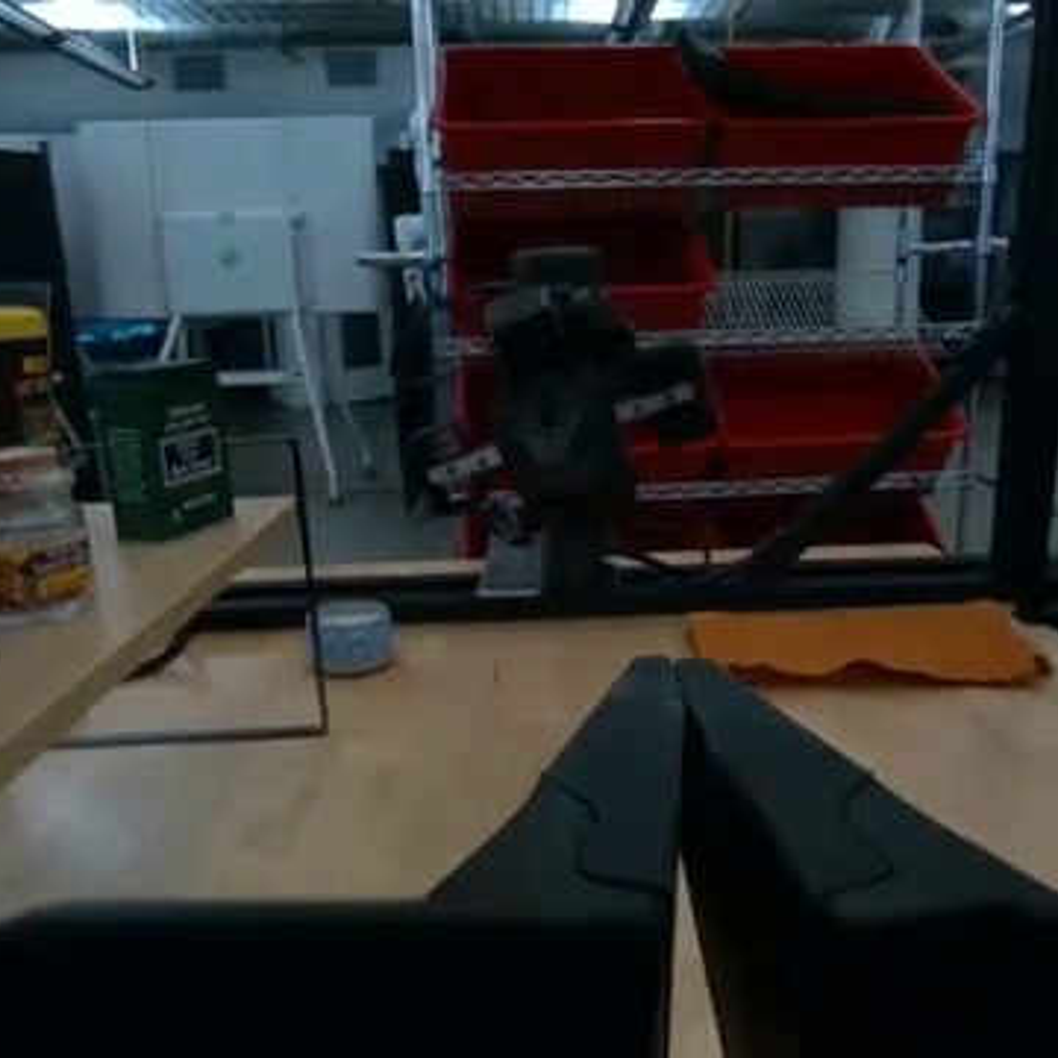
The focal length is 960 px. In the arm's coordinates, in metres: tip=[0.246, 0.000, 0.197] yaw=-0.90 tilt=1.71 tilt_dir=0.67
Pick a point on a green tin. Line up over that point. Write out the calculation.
Green tin: pixel (154, 398)
Where the gripper would land: below the picture
Error right in the picture ≈ -0.213 m
Error up in the picture ≈ 0.333 m
Picture right, in the arm's axes = (cos(yaw), sin(yaw)) = (cos(-0.90), sin(-0.90)) = (0.622, -0.783)
Picture up, in the arm's axes = (-sin(yaw), cos(yaw)) = (0.783, 0.622)
Move = error right * picture right + error up * picture up = -0.213 * (0.622, -0.783) + 0.333 * (0.783, 0.622) = (0.128, 0.374) m
Target = tip + move = (0.246, 0.000) + (0.128, 0.374) = (0.374, 0.374) m
Length of the move = sqrt(0.128^2 + 0.374^2) = 0.395 m
Lined up to begin with (within 0.02 m)? 0.395 >= 0.02, so no
